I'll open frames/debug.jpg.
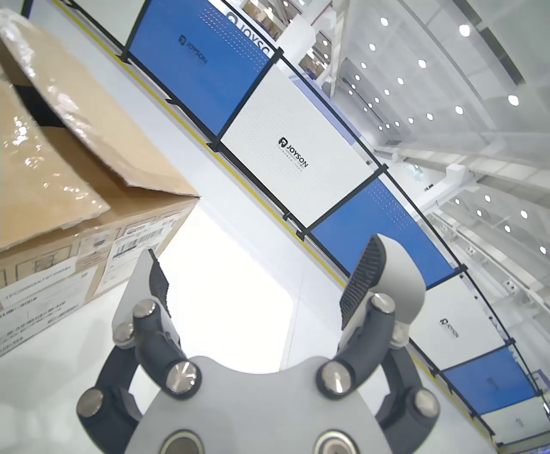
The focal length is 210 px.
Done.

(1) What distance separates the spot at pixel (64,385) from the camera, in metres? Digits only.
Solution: 0.21
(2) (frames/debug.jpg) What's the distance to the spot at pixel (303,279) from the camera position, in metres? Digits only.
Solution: 1.92
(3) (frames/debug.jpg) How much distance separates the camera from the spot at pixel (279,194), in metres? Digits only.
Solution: 2.39
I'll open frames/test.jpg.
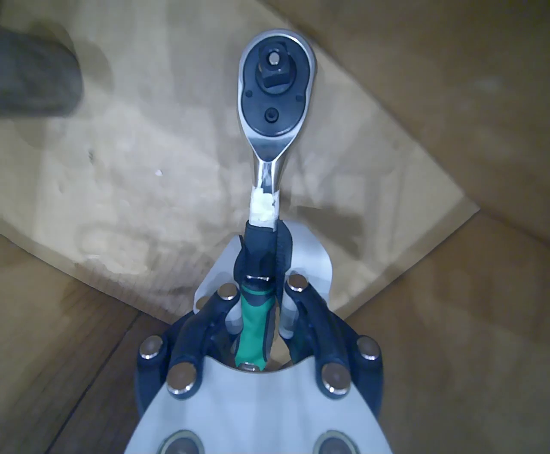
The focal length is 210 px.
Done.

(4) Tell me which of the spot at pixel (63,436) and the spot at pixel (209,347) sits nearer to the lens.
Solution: spot at pixel (209,347)
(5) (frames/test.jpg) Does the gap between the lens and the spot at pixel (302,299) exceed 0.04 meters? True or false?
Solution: True
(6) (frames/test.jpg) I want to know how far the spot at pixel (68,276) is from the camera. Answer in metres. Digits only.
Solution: 0.18
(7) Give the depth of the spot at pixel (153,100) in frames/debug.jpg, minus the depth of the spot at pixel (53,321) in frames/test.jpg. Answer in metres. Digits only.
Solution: 1.93
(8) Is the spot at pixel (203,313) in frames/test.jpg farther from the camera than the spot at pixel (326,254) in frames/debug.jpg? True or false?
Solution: False
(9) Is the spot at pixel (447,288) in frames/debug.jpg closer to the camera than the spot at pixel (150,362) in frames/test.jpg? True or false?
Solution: False
